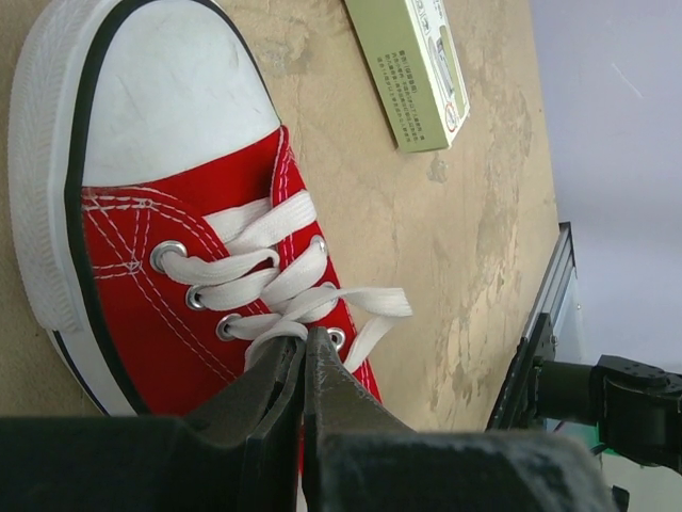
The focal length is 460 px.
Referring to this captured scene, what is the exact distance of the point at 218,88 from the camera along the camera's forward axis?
123 millimetres

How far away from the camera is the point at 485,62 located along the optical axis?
42.9 cm

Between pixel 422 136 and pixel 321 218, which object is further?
pixel 422 136

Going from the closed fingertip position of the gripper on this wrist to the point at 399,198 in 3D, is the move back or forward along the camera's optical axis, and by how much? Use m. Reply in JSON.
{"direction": "forward", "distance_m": 0.148}

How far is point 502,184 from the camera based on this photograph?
467 millimetres

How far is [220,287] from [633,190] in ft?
2.174

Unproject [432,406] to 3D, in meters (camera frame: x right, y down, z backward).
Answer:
(0.066, 0.110, -0.333)

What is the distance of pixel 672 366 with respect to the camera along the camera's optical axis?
0.725 m

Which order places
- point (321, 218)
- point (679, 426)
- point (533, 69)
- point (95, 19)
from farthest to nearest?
point (533, 69)
point (679, 426)
point (321, 218)
point (95, 19)

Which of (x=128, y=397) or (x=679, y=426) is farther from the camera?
(x=679, y=426)

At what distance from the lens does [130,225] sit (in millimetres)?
112

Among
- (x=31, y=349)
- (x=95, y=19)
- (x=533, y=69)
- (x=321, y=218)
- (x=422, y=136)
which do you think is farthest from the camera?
(x=533, y=69)

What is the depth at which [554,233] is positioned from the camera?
2.158 ft

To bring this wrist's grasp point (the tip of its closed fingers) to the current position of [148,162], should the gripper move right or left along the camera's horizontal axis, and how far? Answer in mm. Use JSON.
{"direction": "left", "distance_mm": 36}

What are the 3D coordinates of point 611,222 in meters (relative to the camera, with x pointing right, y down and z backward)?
(0.387, -0.048, -0.662)

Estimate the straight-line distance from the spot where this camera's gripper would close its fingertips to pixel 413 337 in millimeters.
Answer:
177

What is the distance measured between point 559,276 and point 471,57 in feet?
1.251

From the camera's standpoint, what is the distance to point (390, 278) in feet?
0.941

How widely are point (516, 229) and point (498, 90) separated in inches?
5.88

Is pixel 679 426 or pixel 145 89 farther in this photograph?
pixel 679 426

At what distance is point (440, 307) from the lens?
346 millimetres

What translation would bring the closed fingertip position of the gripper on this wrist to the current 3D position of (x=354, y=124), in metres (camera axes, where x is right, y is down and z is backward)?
(0.019, -0.099, -0.107)

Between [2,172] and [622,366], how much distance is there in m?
0.509

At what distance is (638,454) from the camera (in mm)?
417

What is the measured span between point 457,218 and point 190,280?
29.1 centimetres

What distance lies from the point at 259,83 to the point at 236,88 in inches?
0.51

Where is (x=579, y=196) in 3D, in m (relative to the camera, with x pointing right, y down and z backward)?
(0.343, -0.085, -0.665)
